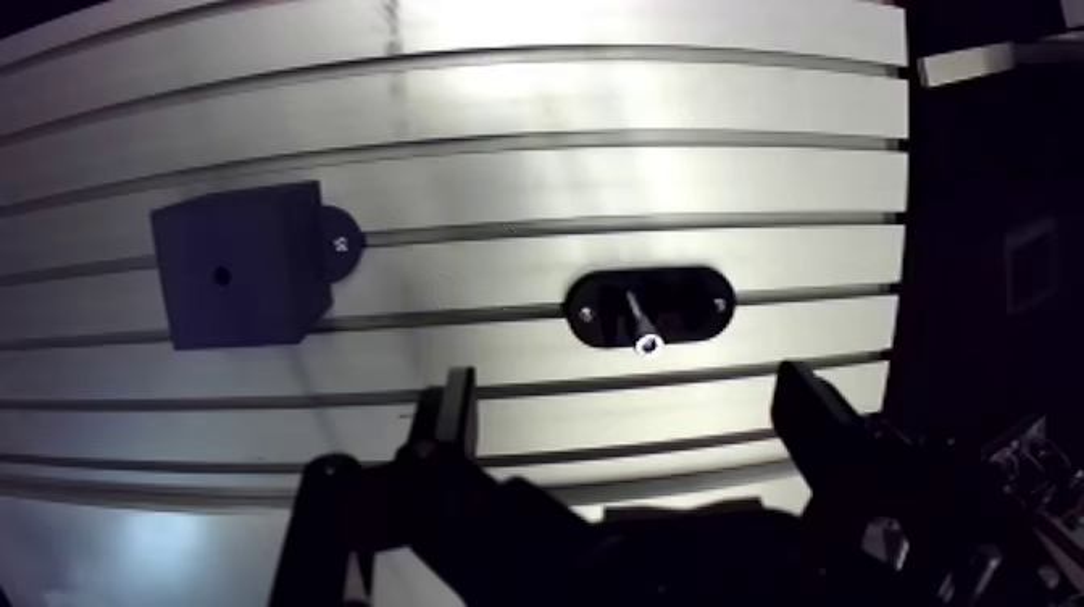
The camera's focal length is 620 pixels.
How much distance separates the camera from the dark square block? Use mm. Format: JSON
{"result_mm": 279}
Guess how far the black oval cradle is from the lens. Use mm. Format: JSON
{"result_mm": 343}
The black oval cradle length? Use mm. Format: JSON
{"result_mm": 105}
